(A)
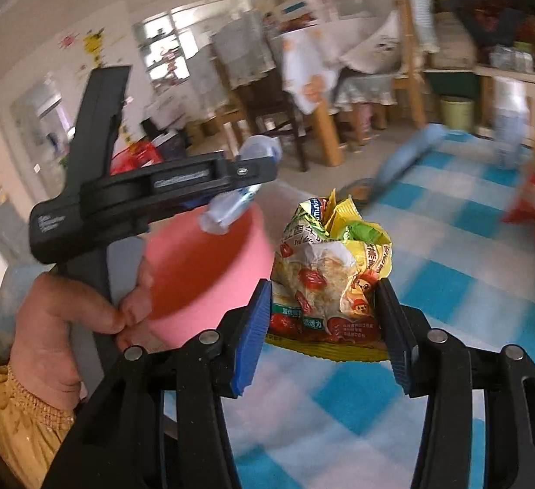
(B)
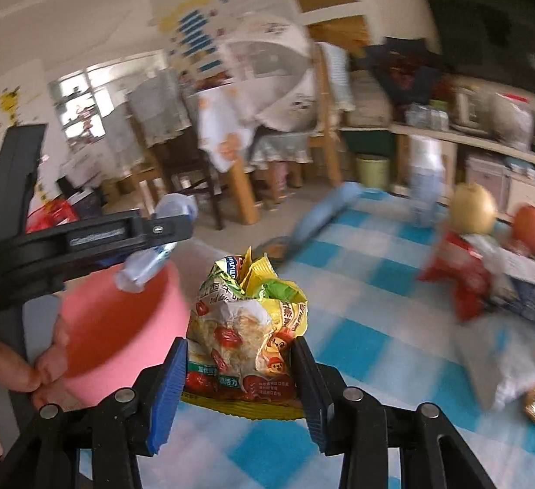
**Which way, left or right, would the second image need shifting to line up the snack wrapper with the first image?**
right

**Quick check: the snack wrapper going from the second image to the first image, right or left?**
right

